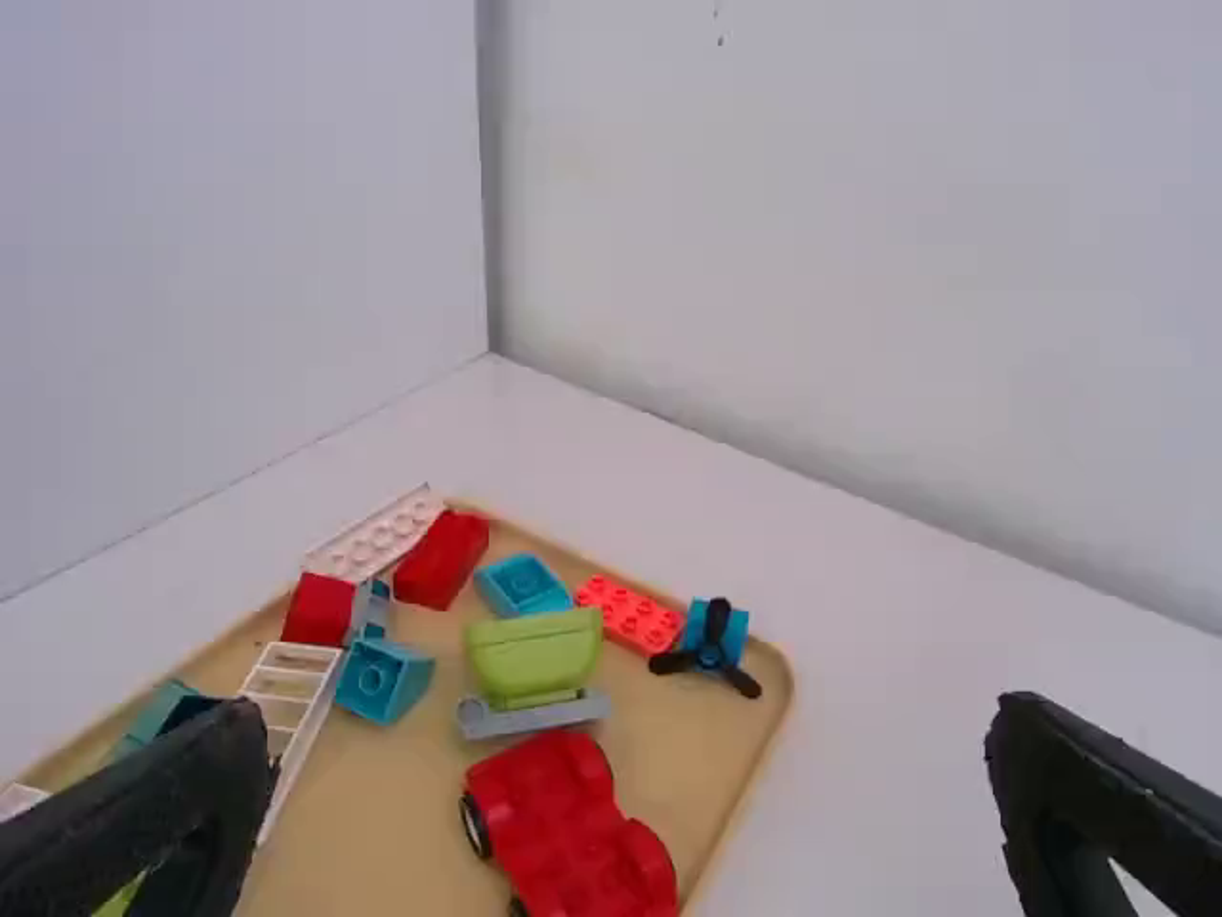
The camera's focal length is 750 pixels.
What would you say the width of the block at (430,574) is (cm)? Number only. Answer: 3.6
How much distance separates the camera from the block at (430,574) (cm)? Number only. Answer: 42.2
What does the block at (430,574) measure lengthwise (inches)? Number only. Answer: 2.5
